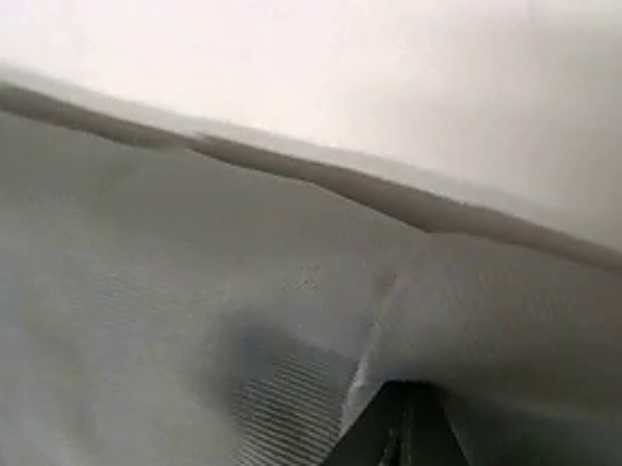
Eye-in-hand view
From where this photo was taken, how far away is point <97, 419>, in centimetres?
about 20.0 cm
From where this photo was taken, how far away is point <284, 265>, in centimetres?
about 14.7 cm
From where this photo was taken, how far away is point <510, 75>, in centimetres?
about 11.6 cm
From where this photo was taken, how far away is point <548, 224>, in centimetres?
about 12.6 cm
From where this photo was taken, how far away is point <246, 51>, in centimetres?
about 13.7 cm
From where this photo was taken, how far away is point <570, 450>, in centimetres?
about 13.0 cm
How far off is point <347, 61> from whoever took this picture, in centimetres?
about 12.8 cm
